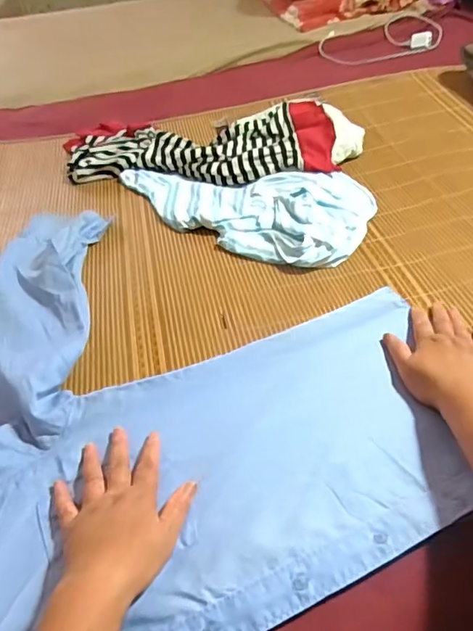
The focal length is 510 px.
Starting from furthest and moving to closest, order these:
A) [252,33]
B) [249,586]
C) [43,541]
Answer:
[252,33] → [43,541] → [249,586]

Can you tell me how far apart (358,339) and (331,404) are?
10.3 centimetres

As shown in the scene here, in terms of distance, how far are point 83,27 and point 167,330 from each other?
1.424 metres

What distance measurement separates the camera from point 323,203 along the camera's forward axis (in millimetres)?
805

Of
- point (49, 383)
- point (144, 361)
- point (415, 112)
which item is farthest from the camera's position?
point (415, 112)

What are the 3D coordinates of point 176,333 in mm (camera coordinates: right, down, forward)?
(-77, 24, 649)

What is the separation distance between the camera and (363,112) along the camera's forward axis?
3.501 ft

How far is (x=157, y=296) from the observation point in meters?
0.702

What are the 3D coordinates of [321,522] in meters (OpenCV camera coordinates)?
(0.076, 0.184, 0.449)

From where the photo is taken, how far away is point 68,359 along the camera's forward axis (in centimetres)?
57.5

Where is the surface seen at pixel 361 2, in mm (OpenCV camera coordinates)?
(365, -913, 1474)

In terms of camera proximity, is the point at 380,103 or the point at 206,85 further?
the point at 206,85

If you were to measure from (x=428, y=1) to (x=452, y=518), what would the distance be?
4.954ft

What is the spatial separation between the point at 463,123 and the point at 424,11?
0.666 meters

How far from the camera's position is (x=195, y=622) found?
1.291 feet

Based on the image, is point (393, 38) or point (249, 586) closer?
point (249, 586)

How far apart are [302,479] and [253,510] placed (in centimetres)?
5.7

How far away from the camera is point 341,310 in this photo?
65.2 centimetres

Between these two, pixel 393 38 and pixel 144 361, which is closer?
pixel 144 361

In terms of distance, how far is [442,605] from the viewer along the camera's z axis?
404mm

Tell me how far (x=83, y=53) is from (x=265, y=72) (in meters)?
0.629

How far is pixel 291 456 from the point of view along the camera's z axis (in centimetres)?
50.5

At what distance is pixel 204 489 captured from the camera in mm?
481
